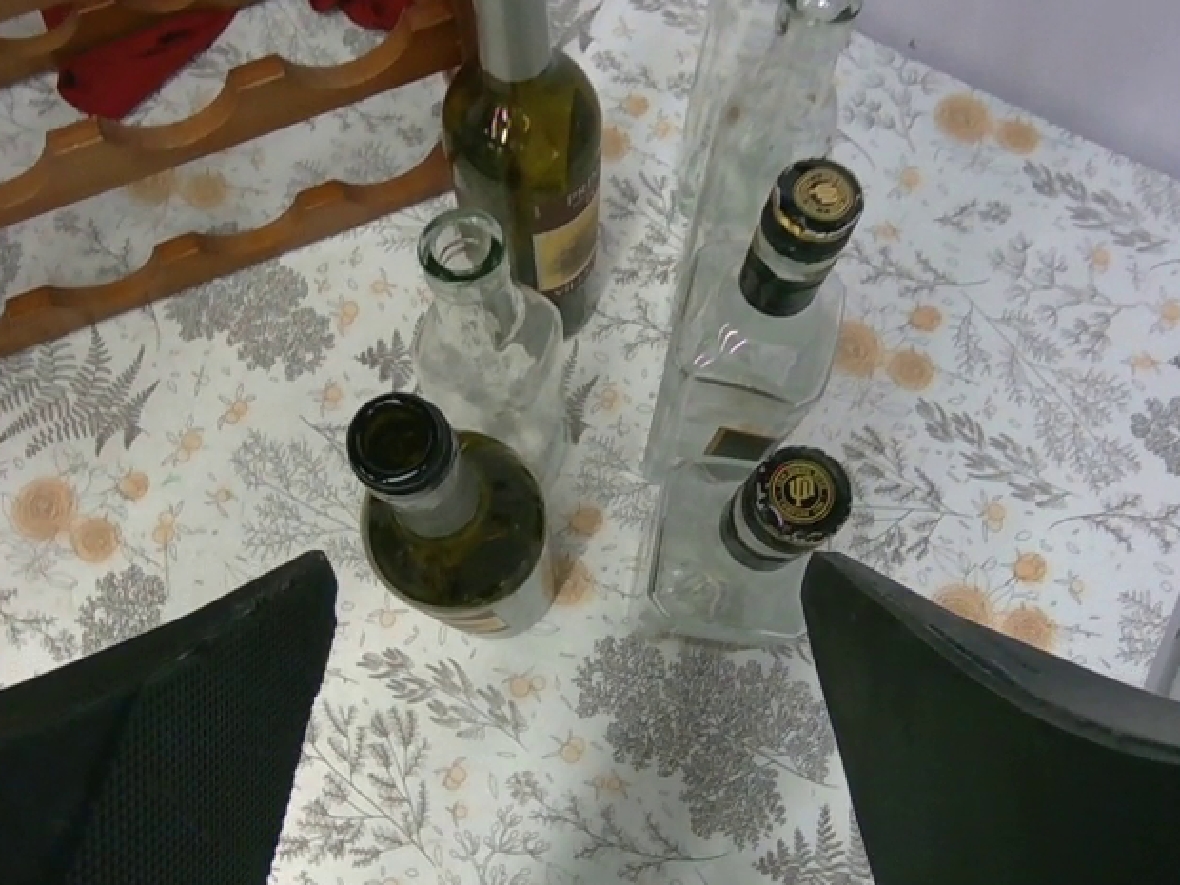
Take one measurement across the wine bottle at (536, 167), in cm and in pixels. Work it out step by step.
Real size ≈ 6.6 cm
Opposite edges: (453, 167), (598, 167)
Apparent size = 598 − 453 = 145 px
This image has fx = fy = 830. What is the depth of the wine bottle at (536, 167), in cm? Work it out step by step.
Distance from the camera = focal length × real size / apparent size = 830 × 6.6 / 145 = 37.8 cm
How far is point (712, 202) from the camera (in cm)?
40.0
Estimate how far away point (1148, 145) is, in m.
0.575
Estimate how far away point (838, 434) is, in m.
0.526
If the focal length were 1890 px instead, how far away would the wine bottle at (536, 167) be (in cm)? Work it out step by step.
Distance from the camera = focal length × real size / apparent size = 1890 × 6.6 / 145 = 86.0 cm
